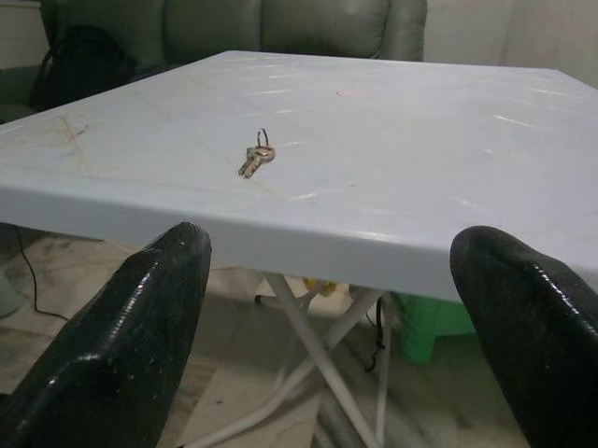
Depth estimate for the spot at (342, 325), please. Tell me briefly. About 55.7 centimetres from the camera.
Depth estimate for the keys at (257, 159), please. Tell me briefly. About 33.2 centimetres from the camera.
Depth estimate for the spot at (462, 234), please. Tell me briefly. About 9.9 centimetres from the camera.
Depth estimate for the spot at (384, 168), please. Tell me briefly. About 32.6 centimetres from the camera.
Depth estimate for the spot at (568, 143), please. Tell me briefly. About 38.1 centimetres from the camera.
Depth estimate for the spot at (263, 194), please. Tell me briefly. About 28.2 centimetres from the camera.
